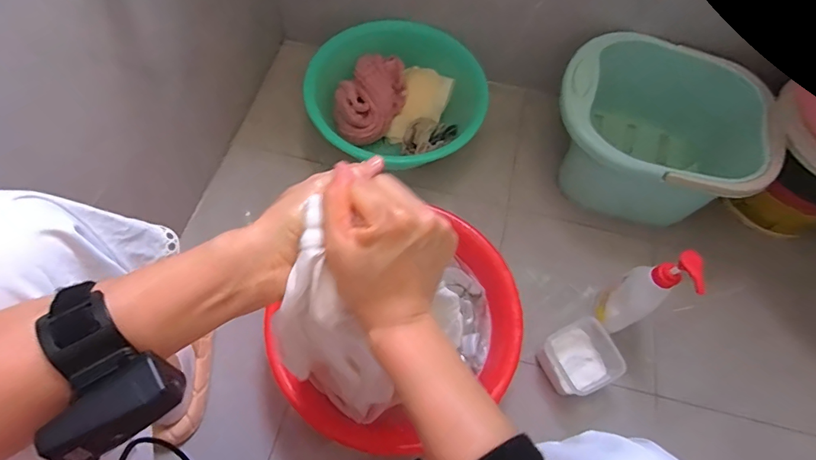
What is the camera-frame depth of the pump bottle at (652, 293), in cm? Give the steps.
Edges: (594, 312), (703, 265)
True span across the line of sight ≈ 19.2 cm
Span in pixels = √((703 − 594)² + (312 − 265)²) = 119 px
Focal length ≈ 450 px
Distance = focal length × true span / span in pixels = 450 × 19.2 / 119 = 72.6 cm
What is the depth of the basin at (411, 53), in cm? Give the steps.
Edges: (302, 92), (488, 92)
True span across the line of sight ≈ 38.7 cm
Span in pixels = 488 − 302 = 186 px
Distance = focal length × true span / span in pixels = 450 × 38.7 / 186 = 93.6 cm
